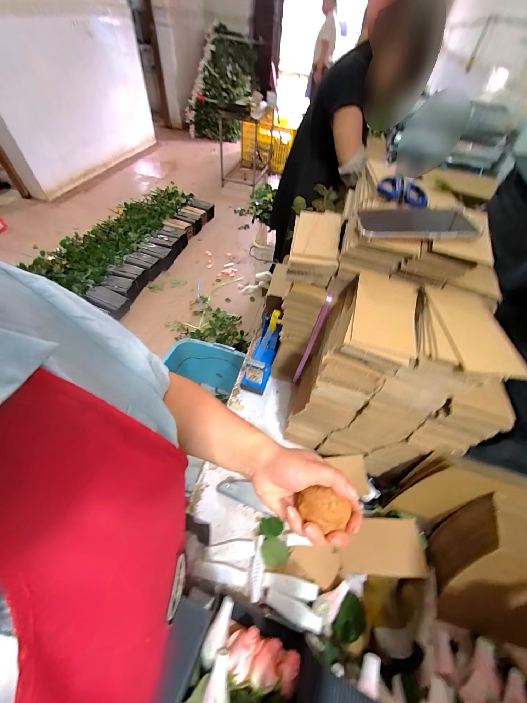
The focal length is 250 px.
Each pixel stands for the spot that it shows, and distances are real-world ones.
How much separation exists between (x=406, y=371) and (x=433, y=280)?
15.5 cm

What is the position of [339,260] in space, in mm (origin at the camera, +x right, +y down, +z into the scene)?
(119, -142, 400)

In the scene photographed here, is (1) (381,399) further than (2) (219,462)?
Yes

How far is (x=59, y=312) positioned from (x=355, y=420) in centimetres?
40.3

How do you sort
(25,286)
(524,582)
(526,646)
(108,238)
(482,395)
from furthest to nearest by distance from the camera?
1. (108,238)
2. (526,646)
3. (524,582)
4. (482,395)
5. (25,286)

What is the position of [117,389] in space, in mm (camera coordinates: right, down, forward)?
(-119, 31, 208)

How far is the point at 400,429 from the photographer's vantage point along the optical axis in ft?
1.295

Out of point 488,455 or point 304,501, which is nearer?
point 304,501

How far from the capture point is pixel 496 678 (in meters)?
0.351

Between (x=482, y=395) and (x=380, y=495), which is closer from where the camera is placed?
(x=482, y=395)

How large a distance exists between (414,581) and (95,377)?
0.574m

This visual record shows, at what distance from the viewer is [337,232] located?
0.485 metres

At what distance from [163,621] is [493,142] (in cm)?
245.3

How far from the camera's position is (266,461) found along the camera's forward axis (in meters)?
0.291

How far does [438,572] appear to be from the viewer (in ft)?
1.380

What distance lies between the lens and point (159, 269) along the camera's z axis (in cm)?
221.0

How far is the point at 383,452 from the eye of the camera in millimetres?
459

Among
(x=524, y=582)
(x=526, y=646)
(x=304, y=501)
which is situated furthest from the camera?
(x=526, y=646)

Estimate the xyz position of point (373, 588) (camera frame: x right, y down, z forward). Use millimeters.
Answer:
(189, 407, 437)

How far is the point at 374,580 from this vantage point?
443mm

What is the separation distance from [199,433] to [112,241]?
8.153ft

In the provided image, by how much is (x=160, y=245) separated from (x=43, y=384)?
8.563ft

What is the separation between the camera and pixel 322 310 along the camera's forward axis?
1.529 ft
